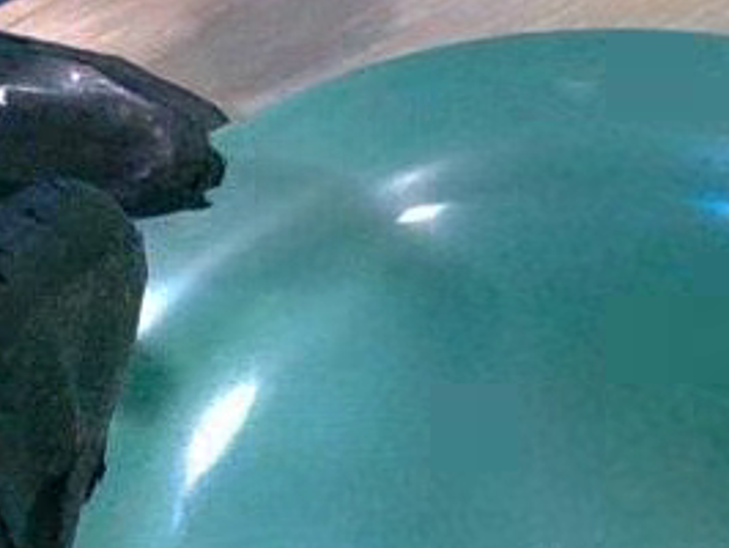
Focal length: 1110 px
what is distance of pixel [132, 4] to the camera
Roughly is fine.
Estimated at 34 cm.

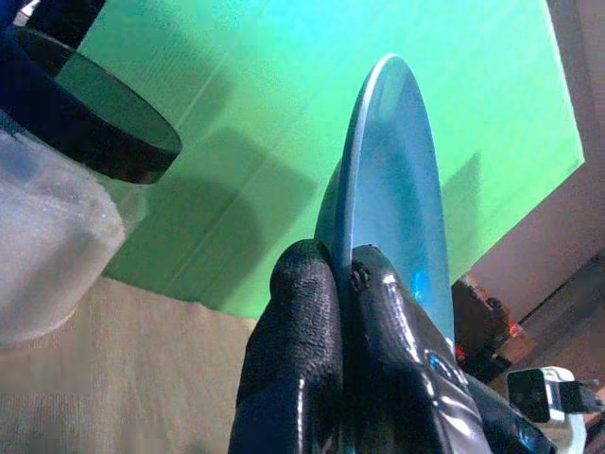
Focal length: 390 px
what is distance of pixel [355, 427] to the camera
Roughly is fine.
Estimated at 6 cm.

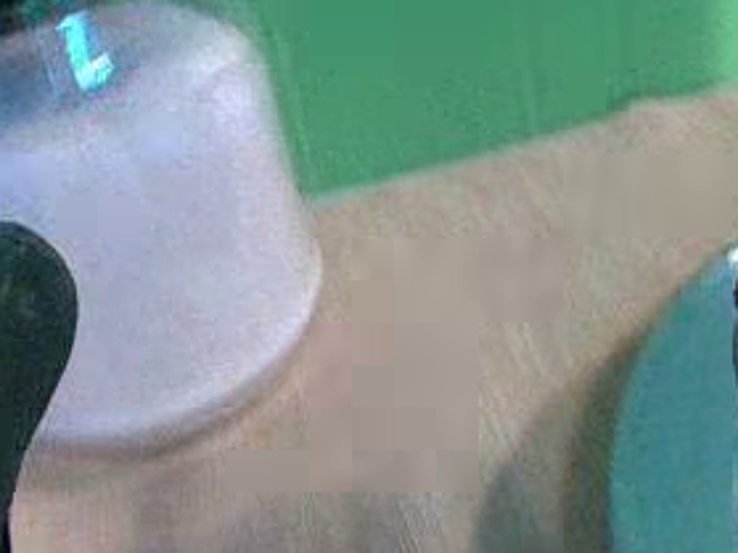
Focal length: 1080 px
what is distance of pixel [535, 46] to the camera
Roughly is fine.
Estimated at 36 cm.

